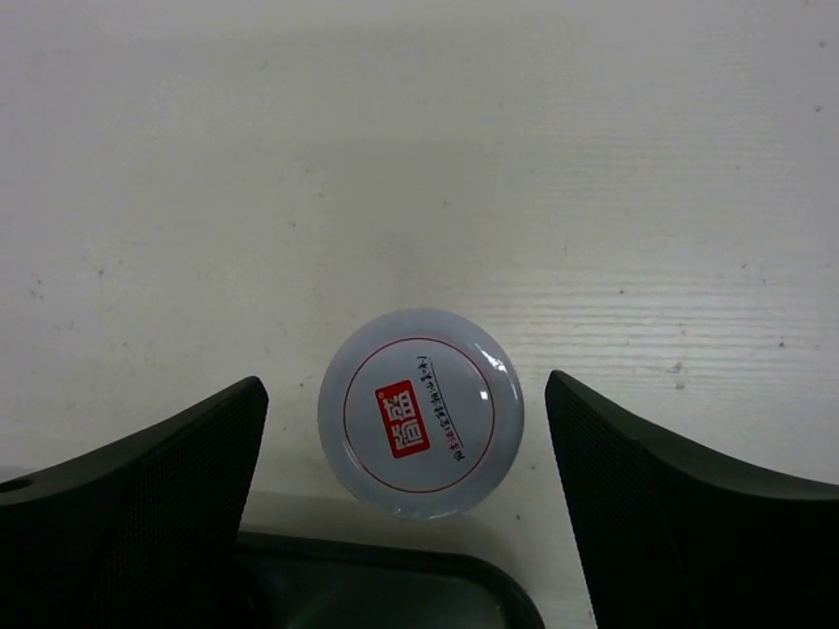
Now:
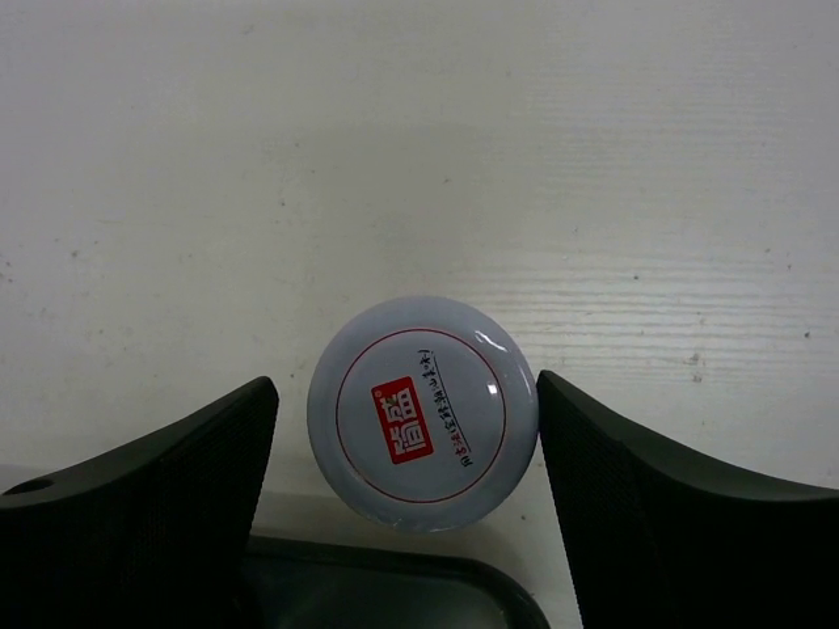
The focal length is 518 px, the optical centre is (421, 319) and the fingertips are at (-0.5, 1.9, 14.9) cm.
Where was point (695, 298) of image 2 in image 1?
[677, 310]
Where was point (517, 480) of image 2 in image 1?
[504, 473]
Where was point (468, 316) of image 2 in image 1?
[463, 327]
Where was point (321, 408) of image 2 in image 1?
[330, 409]
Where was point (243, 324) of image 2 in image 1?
[255, 337]
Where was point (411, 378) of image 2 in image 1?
[410, 381]
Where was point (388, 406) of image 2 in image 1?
[390, 406]
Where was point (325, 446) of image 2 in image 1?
[334, 441]
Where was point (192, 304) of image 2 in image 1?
[208, 318]
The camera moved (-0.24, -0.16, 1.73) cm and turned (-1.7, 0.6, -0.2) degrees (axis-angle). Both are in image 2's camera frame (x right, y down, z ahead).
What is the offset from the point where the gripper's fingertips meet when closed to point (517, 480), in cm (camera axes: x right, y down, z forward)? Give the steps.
Match in image 1: (504, 473)
Lens distortion: small
With the camera's turn undone = (504, 473) rotated by (1.7, -0.6, 0.2) degrees = (497, 456)
Disparity in y = 456 − 480 = -24 px
Pixels from centre = 456 − 319 = 137 px
Depth = (focal length × move down − pixels from centre × move ahead) / disparity = (518 × (-0.16) − 137 × 1.73) / (-24) = (-82.88 − 237.01) / (-24) = -319.89 / (-24) = 13.3 cm
Right of the camera = (x − centre x) × depth / focal length = (517 − 421) × 13.3 / 518 = 2.5 cm
Down from the camera = (y − centre y) × depth / focal length = (480 − 319) × 13.3 / 518 = 4.1 cm
Offset = (right, down, depth) − fingertips = (2.5, 4.1, 13.3) − (-0.5, 1.9, 14.9) = (3.0, 2.2, -1.6) cm
Between the fingers? maybe
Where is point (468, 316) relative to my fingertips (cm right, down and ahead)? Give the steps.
Match in image 1: (463, 327)
Lens distortion: small, but the parallax is too slight for a reliable depth
Estimated depth ≈ 13.3 cm
Right of the camera = (x − centre x) × depth / focal length = (468 − 421) × 13.3 / 518 = 1.2 cm
Down from the camera = (y − centre y) × depth / focal length = (316 − 319) × 13.3 / 518 = -0.1 cm
Offset = (right, down, depth) − fingertips = (1.2, -0.1, 13.3) − (-0.5, 1.9, 14.9) = (1.7, -2.0, -1.6) cm
Between the fingers? no
